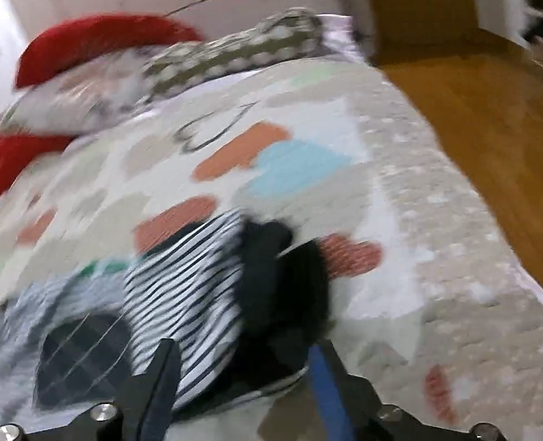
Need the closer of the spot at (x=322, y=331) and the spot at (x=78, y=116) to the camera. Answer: the spot at (x=322, y=331)
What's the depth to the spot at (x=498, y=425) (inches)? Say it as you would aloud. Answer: four inches
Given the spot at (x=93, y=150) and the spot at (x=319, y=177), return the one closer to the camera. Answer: the spot at (x=319, y=177)
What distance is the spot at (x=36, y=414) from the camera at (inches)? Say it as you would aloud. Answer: seven inches
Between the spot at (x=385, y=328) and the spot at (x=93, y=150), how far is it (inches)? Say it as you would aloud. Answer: twenty-four inches
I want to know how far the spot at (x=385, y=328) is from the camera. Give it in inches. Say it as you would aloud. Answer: seven inches
